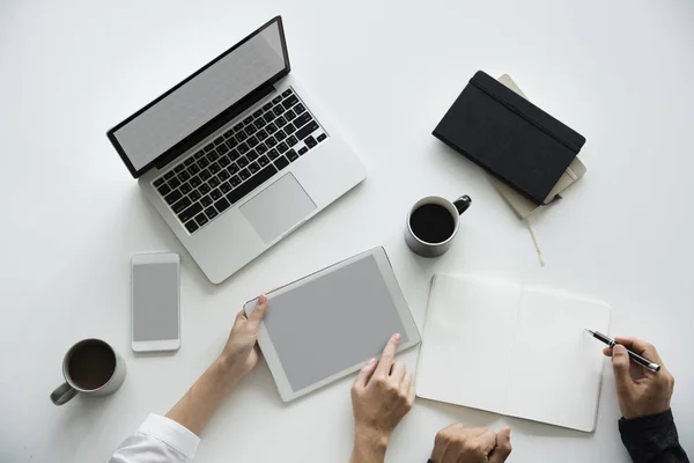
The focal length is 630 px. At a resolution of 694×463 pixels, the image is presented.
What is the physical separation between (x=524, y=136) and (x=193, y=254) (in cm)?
67

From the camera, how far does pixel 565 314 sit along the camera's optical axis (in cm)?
117

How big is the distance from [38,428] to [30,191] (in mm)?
441

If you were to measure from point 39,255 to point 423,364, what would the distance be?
75 centimetres

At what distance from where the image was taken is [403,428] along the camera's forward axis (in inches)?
45.1

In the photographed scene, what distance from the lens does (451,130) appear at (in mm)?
1206

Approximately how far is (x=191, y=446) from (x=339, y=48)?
81 centimetres

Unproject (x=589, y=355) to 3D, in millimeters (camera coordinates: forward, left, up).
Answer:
(1159, -449, -230)

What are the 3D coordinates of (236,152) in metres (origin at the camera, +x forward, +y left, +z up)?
(1.18, 0.21, 0.15)

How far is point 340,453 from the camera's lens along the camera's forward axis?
1.13 meters

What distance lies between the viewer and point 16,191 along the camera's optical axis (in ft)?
3.93

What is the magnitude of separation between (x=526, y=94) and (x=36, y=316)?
105 cm

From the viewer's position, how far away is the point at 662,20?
1286 millimetres

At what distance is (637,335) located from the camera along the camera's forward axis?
3.90 feet

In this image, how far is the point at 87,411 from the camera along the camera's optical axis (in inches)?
44.8

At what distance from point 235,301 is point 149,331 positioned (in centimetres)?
16

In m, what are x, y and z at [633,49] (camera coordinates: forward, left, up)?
(1.28, -0.58, 0.37)

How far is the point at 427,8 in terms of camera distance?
1.29m
